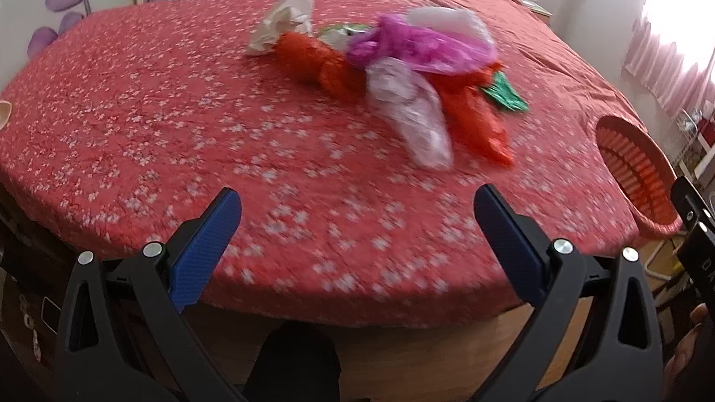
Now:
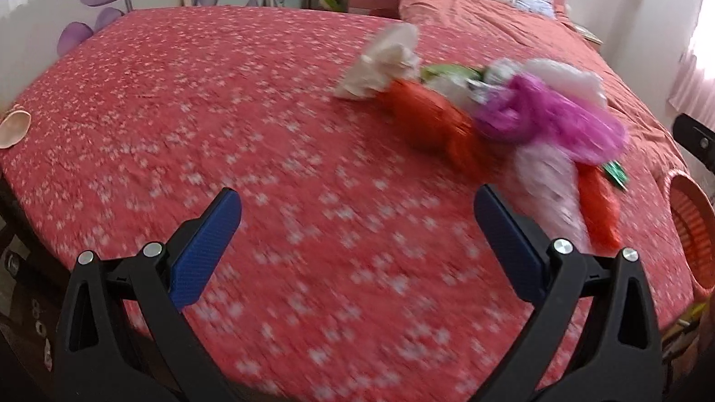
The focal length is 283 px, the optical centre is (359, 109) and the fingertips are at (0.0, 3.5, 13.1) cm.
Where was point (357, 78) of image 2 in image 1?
[259, 37]
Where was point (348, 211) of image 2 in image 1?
[238, 126]
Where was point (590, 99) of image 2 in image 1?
[464, 32]
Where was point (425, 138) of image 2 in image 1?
[302, 72]
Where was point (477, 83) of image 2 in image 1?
[357, 31]
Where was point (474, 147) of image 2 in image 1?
[343, 75]
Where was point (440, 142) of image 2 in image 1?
[315, 74]
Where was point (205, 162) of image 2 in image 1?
[144, 107]
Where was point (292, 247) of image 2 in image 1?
[195, 152]
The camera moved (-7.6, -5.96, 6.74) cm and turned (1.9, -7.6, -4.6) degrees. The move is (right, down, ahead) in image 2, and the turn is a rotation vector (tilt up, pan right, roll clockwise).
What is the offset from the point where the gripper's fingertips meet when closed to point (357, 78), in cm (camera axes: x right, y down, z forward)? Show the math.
Same point in image 1: (259, 37)
Lens distortion: too large to triangulate
Depth by eye ~ 30.5 cm
Right of the camera = (x - centre x) * depth / focal length = (357 - 359) * 30.5 / 283 = -0.2 cm
Down from the camera = (y - centre y) * depth / focal length = (78 - 109) * 30.5 / 283 = -3.3 cm
From the fingertips = (right, down, depth) - fingertips = (-0.2, -3.3, 30.5) - (0.0, 3.5, 13.1) = (-0.2, -6.8, 17.4) cm
If I closed now, would that point be between the fingertips? no
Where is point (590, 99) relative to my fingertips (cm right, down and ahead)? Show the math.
Same point in image 1: (464, 32)
Lens distortion: too large to triangulate
Depth by eye ~ 22.1 cm
Right of the camera ~ 24.3 cm
Down from the camera ~ -1.1 cm
From the fingertips = (right, down, depth) - fingertips = (24.3, -1.1, 22.1) - (0.0, 3.5, 13.1) = (24.3, -4.6, 9.0) cm
If I closed now, would that point be between the fingertips? no
